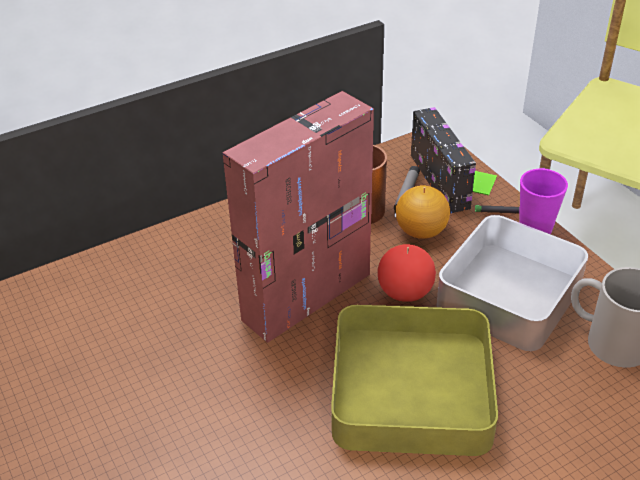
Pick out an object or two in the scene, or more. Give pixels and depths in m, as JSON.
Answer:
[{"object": "box", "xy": [301, 212], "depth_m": 1.139}, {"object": "cup", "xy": [539, 206], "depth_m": 1.327}]

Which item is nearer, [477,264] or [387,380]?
[387,380]

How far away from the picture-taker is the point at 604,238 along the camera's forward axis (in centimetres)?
271.6

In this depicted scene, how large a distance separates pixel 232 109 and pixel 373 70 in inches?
11.80

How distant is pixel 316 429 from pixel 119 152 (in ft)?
2.178

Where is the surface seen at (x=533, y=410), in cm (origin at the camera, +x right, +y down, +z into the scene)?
(26.9, 21.5, 113.6)

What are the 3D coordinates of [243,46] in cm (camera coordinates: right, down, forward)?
(-30.8, -77.8, 362.9)

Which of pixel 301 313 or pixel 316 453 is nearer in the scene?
pixel 316 453

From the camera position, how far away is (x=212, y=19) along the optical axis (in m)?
3.806

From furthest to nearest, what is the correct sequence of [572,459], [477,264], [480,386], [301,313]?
[477,264]
[301,313]
[480,386]
[572,459]

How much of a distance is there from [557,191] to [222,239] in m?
0.515

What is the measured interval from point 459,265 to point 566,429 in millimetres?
290

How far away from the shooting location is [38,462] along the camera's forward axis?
42.99 inches

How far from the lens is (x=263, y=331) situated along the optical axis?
1222 mm

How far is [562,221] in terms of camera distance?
277.8 cm

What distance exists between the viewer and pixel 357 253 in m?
1.276

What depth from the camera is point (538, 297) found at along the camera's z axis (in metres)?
1.282

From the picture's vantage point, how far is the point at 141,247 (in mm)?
1383
